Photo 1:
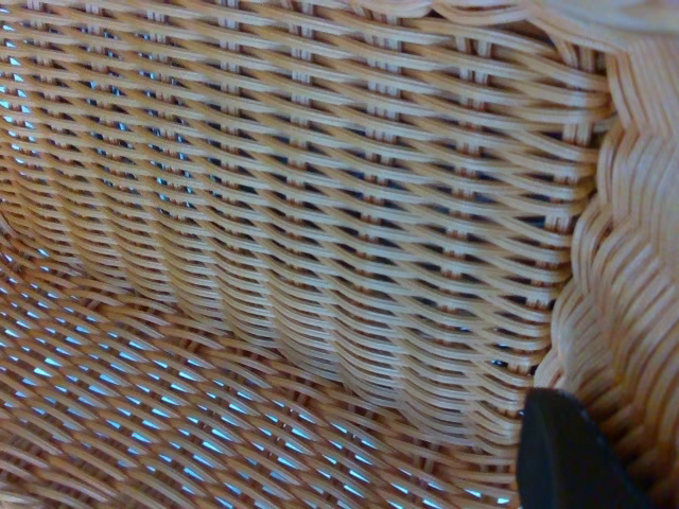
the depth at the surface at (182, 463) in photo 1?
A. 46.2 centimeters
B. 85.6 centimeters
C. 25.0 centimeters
C
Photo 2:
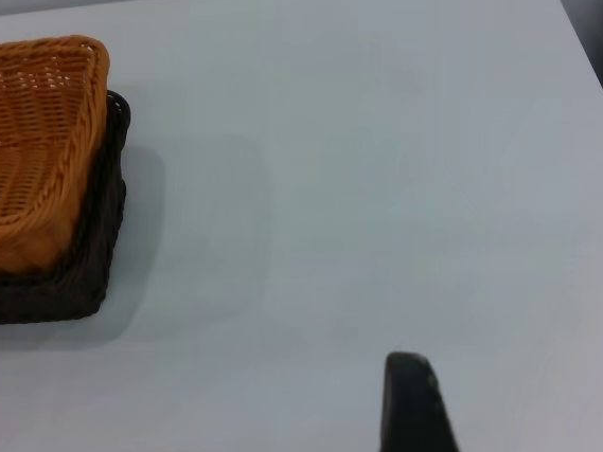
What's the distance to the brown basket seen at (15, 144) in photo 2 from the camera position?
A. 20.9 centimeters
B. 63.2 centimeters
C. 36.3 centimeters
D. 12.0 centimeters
B
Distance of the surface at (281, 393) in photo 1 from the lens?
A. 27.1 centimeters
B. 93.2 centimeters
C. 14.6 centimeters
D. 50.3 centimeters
A
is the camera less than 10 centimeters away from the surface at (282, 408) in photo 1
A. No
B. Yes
A
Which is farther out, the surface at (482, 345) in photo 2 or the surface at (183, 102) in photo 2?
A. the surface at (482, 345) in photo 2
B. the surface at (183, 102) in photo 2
B
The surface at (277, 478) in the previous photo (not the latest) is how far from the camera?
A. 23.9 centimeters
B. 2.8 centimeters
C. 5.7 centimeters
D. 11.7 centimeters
A
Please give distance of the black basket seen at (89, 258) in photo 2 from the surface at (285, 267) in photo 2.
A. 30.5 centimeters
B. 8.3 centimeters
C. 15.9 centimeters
C
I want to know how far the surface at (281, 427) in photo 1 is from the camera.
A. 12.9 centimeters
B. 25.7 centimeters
B
